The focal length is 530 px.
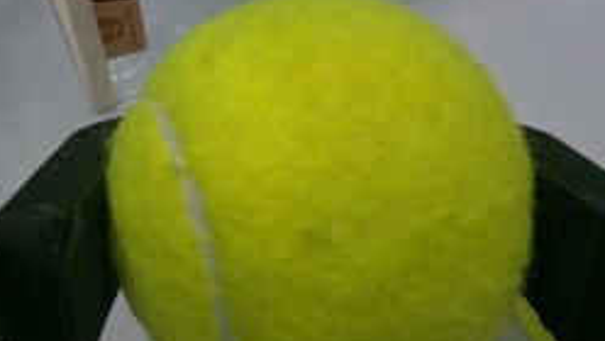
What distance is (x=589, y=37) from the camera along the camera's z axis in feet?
0.876

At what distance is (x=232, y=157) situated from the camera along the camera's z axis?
62mm

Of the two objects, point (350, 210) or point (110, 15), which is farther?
point (110, 15)

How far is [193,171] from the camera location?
0.063 m

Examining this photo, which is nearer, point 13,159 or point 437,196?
point 437,196

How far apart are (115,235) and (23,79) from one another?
0.667 ft

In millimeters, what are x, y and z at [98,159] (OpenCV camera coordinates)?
(-32, -2, 80)

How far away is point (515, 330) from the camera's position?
19.8cm

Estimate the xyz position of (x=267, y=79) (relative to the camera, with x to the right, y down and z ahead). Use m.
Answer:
(-0.004, -0.011, 0.065)

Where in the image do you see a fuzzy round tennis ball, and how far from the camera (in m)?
(320,196), 0.061 m

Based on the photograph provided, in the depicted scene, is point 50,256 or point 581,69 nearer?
point 50,256

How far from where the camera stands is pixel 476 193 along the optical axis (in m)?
0.067

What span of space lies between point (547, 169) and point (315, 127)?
0.137 feet

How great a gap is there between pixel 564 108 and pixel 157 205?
22.7 cm

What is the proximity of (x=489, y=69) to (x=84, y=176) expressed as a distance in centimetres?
22.1

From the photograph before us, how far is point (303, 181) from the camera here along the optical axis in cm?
6.1

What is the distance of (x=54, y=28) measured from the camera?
0.257 metres

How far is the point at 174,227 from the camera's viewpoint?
65 mm
